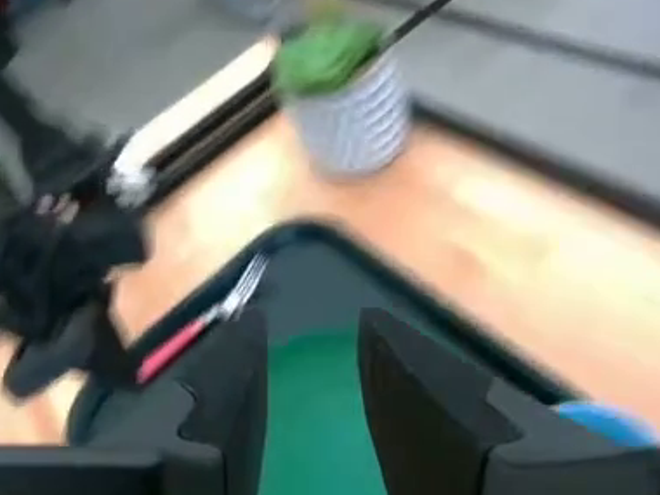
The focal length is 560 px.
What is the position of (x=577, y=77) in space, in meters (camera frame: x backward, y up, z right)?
(-1.885, 0.543, 0.778)

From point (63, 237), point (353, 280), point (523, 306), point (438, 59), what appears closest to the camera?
point (63, 237)

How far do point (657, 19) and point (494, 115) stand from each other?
2.027 ft

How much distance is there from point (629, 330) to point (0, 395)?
623mm

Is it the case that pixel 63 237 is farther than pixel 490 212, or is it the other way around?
pixel 490 212

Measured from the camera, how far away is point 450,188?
605 mm

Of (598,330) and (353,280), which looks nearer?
(598,330)

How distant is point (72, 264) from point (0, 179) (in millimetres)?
71

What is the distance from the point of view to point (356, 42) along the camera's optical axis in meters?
0.566

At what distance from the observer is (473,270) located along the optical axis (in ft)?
1.761

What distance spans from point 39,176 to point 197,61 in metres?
2.179

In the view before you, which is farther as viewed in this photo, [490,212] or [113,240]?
[490,212]

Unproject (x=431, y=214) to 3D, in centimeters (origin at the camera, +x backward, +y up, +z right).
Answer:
(-59.1, 3.4, 10.1)

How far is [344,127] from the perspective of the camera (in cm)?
59.6

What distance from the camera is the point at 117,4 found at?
3.357 metres

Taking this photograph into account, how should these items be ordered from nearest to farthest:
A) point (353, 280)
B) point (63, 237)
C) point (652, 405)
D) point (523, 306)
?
1. point (63, 237)
2. point (652, 405)
3. point (523, 306)
4. point (353, 280)

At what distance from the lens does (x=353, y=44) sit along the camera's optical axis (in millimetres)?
563

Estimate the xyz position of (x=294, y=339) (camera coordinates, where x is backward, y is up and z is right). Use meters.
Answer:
(-0.519, -0.084, -0.034)

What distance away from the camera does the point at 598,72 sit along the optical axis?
73.78 inches

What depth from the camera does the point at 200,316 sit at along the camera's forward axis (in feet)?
1.928

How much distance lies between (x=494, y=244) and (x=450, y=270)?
47 millimetres

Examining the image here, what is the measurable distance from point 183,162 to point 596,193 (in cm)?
48.6

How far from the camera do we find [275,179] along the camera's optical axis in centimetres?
69.1
